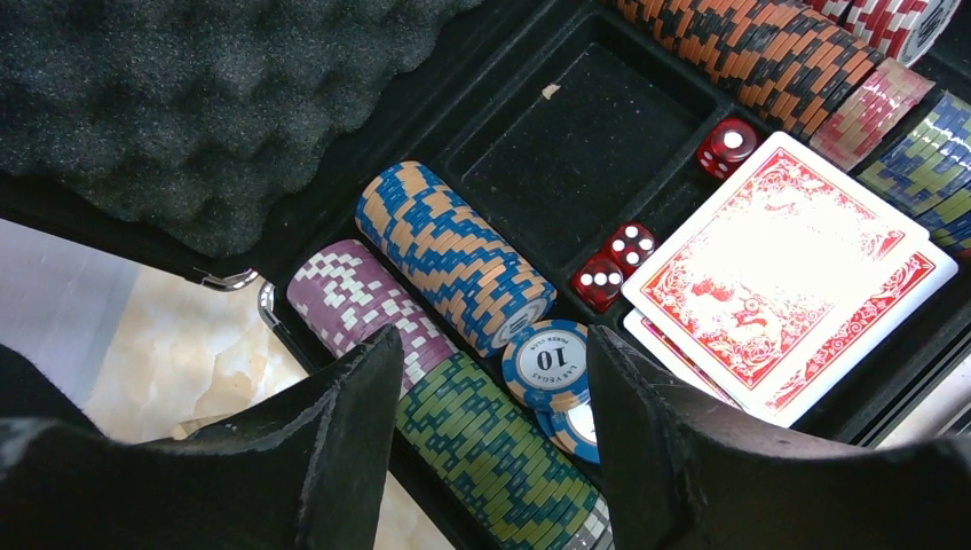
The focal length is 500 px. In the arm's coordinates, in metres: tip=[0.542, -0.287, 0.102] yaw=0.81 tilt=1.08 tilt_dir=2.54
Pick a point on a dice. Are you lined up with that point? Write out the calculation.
Dice: at (729, 146)
Where the gripper would land if it went straight down: (527, 346)
Offset right in the picture ≈ 0.080 m
Offset up in the picture ≈ 0.076 m
Picture right, in the arm's axes = (cos(yaw), sin(yaw)) = (cos(0.81), sin(0.81)) = (0.689, 0.724)
Picture up, in the arm's axes = (-sin(yaw), cos(yaw)) = (-0.724, 0.689)
Move = offset right × picture right + offset up × picture up = 0.080 × (0.689, 0.724) + 0.076 × (-0.724, 0.689) = (0.000, 0.110) m
Target = tip + move = (0.542, -0.287) + (0.000, 0.110) = (0.542, -0.177) m
Distance to move = √(0.000² + 0.110²) = 0.110 m
Lined up (within 0.02 m)? 0.110 ≥ 0.02, so no
